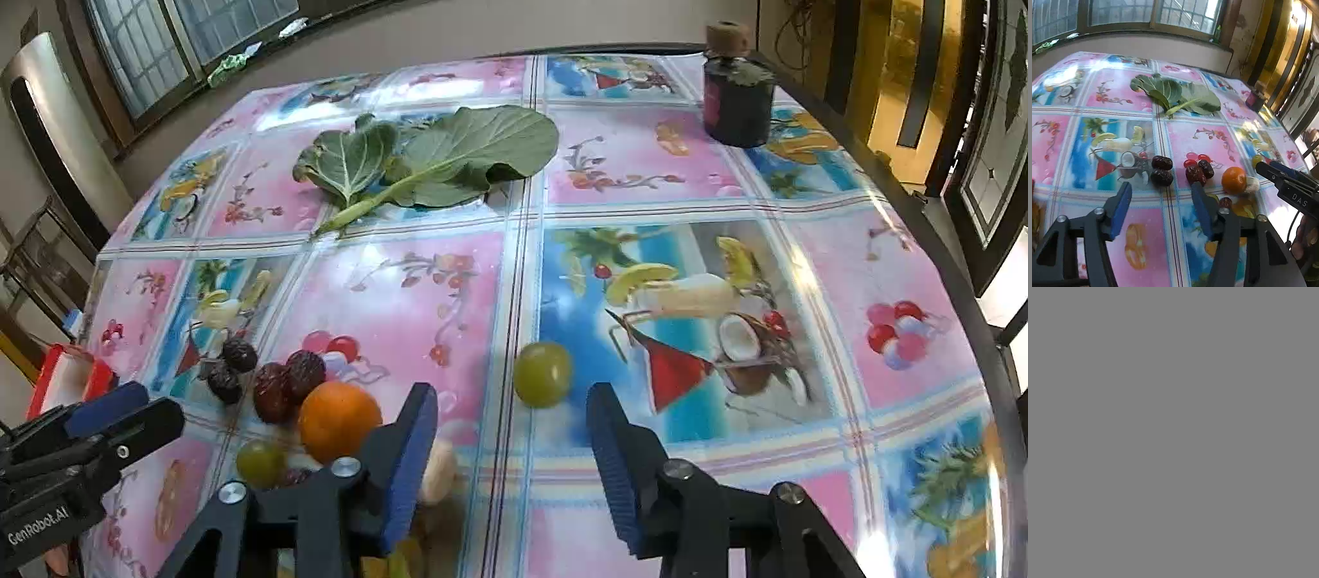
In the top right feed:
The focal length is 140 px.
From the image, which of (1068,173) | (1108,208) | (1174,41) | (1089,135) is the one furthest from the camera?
(1174,41)

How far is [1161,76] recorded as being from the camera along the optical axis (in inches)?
11.79

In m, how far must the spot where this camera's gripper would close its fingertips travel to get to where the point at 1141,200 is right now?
0.038

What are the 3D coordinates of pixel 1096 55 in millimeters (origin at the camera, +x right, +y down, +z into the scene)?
(-226, -270, 292)

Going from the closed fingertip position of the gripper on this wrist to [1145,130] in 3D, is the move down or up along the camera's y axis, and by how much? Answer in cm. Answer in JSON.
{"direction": "up", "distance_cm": 6.1}

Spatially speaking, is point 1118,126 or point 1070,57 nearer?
point 1118,126

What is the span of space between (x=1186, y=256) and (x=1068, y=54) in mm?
1382

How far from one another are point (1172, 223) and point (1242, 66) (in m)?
1.515

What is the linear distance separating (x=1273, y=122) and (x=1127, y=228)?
1.564 feet

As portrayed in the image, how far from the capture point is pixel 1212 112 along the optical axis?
0.959ft

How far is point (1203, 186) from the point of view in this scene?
0.529ft

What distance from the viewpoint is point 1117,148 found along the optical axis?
0.179 meters

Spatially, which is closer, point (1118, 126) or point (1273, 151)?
point (1118, 126)

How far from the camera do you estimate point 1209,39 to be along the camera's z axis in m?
0.989

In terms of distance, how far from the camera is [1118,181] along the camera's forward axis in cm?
15.0

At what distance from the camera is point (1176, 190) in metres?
0.160

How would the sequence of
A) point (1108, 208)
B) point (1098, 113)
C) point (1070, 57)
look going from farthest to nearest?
1. point (1070, 57)
2. point (1098, 113)
3. point (1108, 208)

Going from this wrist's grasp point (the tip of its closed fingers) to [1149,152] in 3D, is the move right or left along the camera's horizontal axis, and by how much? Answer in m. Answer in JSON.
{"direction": "left", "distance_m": 0.023}

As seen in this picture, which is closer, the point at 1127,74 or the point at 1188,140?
the point at 1188,140

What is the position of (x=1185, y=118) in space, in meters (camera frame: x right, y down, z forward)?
(0.019, -0.047, 0.255)

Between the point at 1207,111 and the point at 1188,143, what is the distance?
11.6 cm

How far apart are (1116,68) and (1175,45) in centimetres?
93.6

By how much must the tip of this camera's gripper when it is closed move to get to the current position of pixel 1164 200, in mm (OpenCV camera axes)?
(2, 26, 20)

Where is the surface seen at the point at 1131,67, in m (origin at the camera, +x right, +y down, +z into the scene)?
(-0.103, -0.192, 0.288)

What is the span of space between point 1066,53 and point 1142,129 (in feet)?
3.967

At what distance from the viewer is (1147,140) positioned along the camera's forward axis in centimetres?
20.0

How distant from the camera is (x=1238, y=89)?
0.448m
